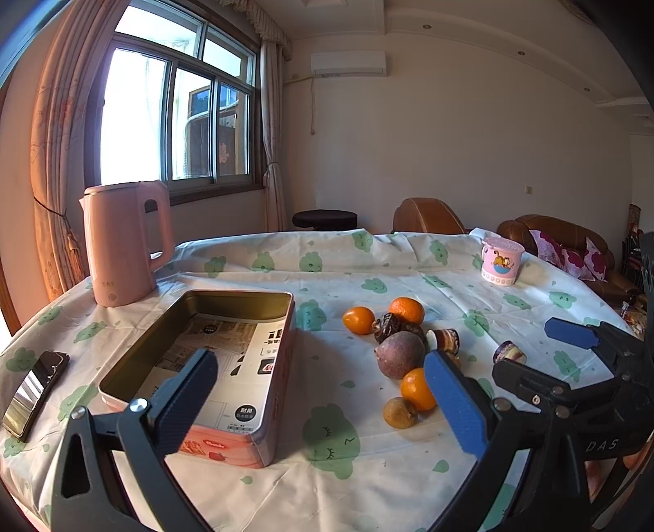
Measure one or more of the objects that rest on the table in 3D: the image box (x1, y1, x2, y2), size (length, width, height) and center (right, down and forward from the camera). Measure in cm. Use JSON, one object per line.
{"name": "small brown fruit", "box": [383, 397, 418, 429], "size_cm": [2.6, 2.0, 2.1], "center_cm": [6.0, 11.9, 17.0]}

